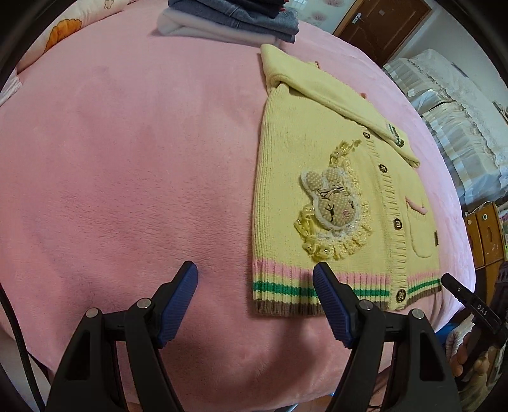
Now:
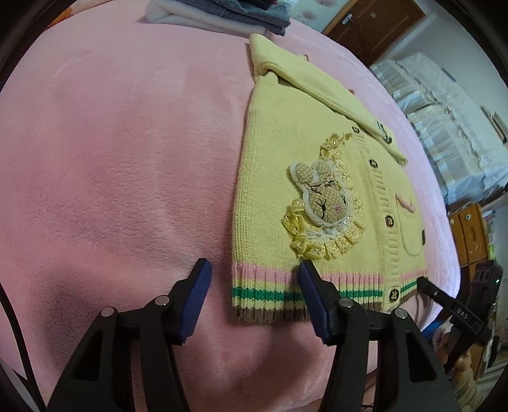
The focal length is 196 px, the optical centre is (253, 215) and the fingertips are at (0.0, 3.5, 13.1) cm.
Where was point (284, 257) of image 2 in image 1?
[298, 256]
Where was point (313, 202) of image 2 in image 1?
[322, 207]
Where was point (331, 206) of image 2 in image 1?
[339, 211]
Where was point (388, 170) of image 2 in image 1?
[399, 173]
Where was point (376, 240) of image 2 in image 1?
[384, 242]
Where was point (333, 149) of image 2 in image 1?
[343, 156]
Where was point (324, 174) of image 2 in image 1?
[334, 181]
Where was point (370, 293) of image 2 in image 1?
[377, 292]
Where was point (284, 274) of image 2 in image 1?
[299, 271]
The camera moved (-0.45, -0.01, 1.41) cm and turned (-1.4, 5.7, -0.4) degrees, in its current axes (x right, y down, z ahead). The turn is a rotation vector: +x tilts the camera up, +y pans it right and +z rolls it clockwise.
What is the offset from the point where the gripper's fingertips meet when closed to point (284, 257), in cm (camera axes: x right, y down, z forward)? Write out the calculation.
Match in image 1: (298, 256)
Lens distortion: small
With the camera's turn undone = (298, 256) rotated by (1.4, -5.7, 0.4) degrees = (277, 251)
Parallax in x = 277 - 284 = -7 px, too small to triangulate
Depth by eye ≈ 11.5 cm
Right of the camera = (x - centre x) × depth / focal length = (284 - 253) × 11.5 / 196 = 1.8 cm
Down from the camera = (y - centre y) × depth / focal length = (257 - 215) × 11.5 / 196 = 2.5 cm
From the fingertips = (right, down, depth) - fingertips = (1.8, 2.5, 11.5) - (0.0, 3.5, 13.1) = (1.8, -1.0, -1.6) cm
If I closed now, would that point be between the fingertips? maybe
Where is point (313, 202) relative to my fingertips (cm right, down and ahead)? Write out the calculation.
Match in image 1: (322, 207)
Lens distortion: too large to triangulate
Depth by eye ≈ 13.7 cm
Right of the camera = (x - centre x) × depth / focal length = (313 - 253) × 13.7 / 196 = 4.2 cm
Down from the camera = (y - centre y) × depth / focal length = (202 - 215) × 13.7 / 196 = -0.9 cm
From the fingertips = (right, down, depth) - fingertips = (4.2, -0.9, 13.7) - (0.0, 3.5, 13.1) = (4.2, -4.4, 0.6) cm
If I closed now, would that point be between the fingertips? no
